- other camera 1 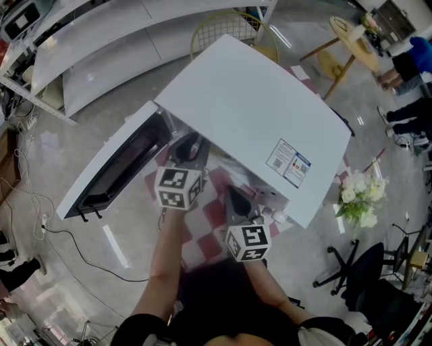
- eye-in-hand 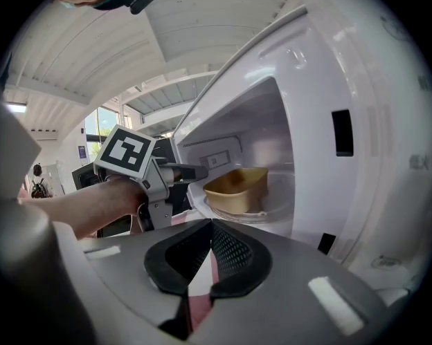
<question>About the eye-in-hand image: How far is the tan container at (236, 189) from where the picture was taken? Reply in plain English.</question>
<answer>The depth is 297 mm.</answer>
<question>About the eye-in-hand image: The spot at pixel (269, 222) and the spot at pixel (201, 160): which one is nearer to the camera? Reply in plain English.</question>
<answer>The spot at pixel (269, 222) is the nearer one.</answer>
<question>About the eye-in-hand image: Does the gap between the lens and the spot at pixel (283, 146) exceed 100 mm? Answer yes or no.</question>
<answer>yes</answer>
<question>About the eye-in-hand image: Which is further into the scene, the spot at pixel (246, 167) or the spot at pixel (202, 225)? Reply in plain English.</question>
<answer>The spot at pixel (246, 167) lies farther out.</answer>
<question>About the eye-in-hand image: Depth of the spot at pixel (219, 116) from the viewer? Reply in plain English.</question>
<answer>Estimated at 119 mm.</answer>
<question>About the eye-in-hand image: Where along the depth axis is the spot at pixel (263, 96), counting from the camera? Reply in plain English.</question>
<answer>Estimated at 78 mm.</answer>
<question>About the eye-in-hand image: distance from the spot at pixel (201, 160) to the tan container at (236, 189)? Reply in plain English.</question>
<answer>My estimate is 153 mm.</answer>
